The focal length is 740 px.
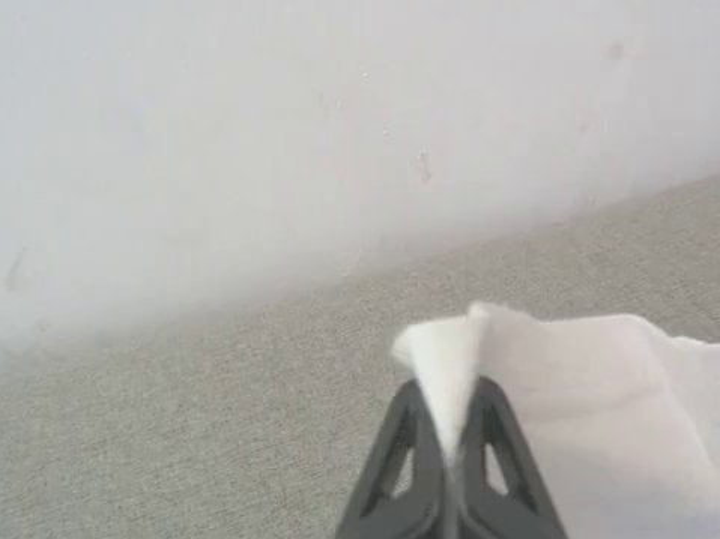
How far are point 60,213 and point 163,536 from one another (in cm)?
20.8

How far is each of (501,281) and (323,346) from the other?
0.291ft

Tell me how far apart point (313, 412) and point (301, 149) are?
17.2 centimetres

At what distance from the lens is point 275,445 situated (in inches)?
11.38

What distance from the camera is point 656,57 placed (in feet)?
1.417

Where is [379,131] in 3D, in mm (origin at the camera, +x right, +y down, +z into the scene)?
(11, -77, 423)

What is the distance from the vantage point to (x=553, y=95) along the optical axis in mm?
433

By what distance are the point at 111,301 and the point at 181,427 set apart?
0.560 ft

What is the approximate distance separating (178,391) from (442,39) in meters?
0.221

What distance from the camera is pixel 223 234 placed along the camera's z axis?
0.445 metres

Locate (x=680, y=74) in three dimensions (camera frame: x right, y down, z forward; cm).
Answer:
(19.9, -12.3, 44.5)

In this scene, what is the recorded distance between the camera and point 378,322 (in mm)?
340

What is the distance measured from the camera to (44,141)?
1.259ft

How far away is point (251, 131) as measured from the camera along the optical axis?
1.330ft

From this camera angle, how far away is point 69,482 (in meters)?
0.294

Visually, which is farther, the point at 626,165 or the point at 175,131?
the point at 626,165

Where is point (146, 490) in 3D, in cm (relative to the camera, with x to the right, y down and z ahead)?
(-7.7, 8.1, 28.3)

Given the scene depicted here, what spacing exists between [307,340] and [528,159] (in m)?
0.204

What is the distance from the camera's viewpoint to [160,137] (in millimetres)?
396
